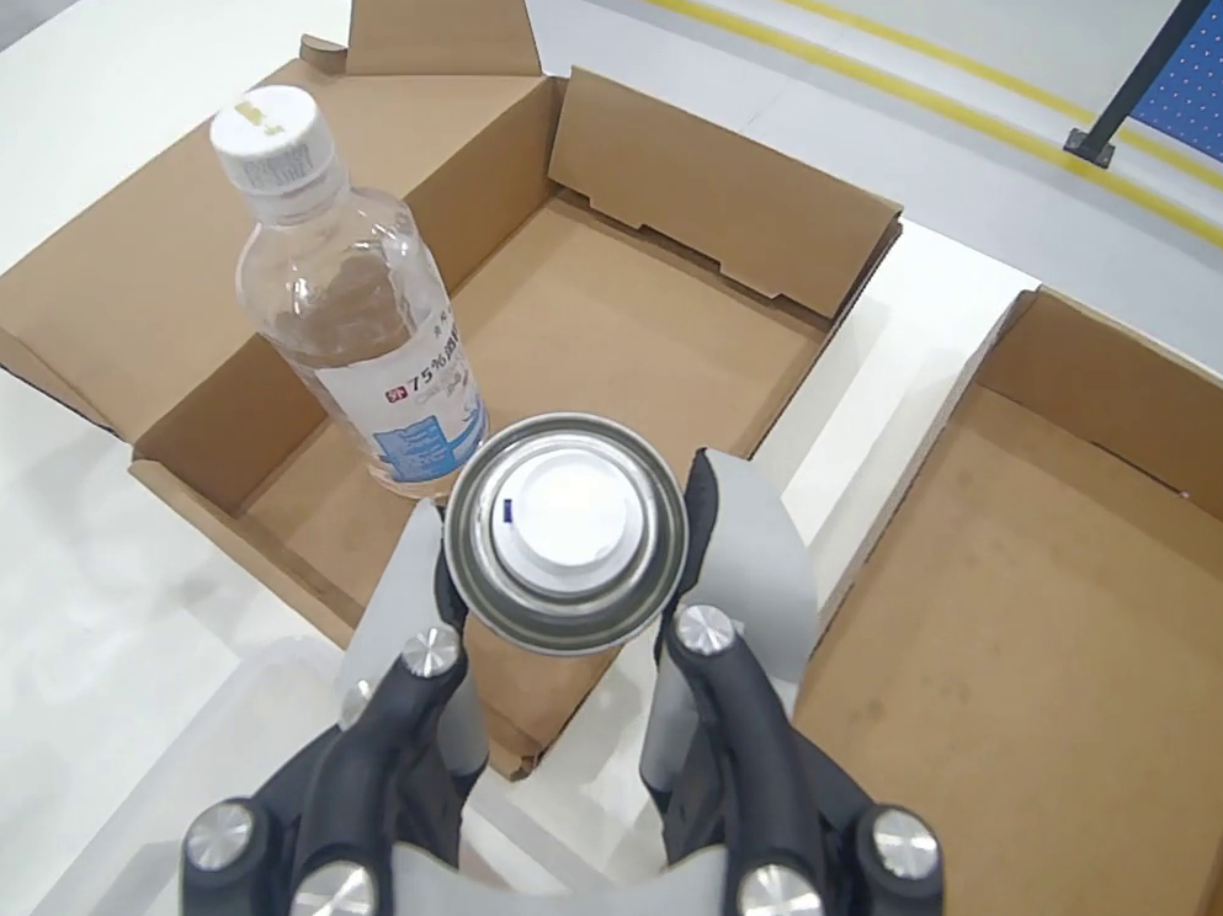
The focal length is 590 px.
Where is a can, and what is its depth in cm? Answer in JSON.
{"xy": [565, 531], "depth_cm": 8.6}
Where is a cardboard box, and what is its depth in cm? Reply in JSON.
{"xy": [637, 265], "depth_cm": 36.2}
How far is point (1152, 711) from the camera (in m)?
0.25
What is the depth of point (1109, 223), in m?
1.50
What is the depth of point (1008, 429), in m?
0.31
